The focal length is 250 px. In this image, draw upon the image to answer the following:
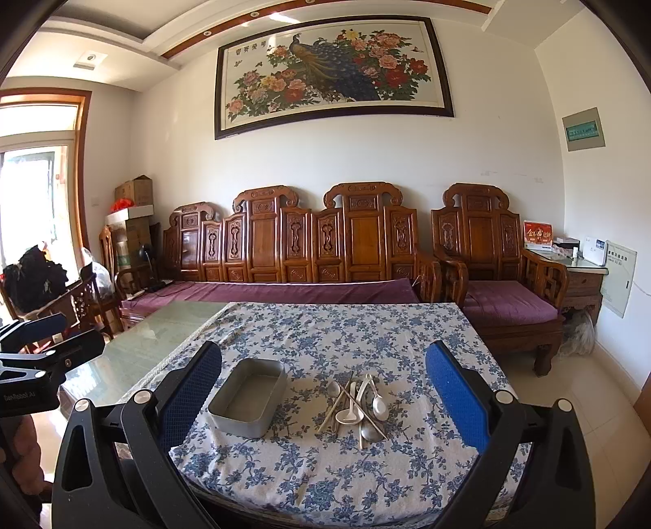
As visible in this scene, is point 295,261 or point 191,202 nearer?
point 295,261

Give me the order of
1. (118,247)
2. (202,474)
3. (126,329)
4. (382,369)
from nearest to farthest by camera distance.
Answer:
1. (202,474)
2. (382,369)
3. (126,329)
4. (118,247)

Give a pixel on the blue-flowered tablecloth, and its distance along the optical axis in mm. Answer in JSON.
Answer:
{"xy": [346, 333], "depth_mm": 798}

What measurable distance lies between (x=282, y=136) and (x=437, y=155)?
1.103 m

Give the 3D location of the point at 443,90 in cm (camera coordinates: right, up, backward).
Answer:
(84.5, 130.4, -127.1)

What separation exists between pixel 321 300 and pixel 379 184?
843 mm

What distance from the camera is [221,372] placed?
2.023 feet

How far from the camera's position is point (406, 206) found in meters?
1.589

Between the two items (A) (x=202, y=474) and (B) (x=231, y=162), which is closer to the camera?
(A) (x=202, y=474)

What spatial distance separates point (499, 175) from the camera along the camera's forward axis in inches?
53.86

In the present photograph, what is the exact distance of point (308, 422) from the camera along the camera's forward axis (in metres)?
0.453

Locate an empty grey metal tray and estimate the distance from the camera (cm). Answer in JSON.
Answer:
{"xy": [248, 398], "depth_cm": 52.1}

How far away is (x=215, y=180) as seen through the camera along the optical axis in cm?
179.6

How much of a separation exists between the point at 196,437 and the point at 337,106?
6.213ft

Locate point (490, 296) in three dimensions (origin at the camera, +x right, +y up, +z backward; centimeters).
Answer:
(89.6, -11.7, -113.8)

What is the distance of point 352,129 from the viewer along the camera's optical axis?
4.974ft

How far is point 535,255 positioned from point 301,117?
73.23 inches

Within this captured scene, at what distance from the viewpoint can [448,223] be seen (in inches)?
58.89

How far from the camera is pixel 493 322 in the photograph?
947 mm
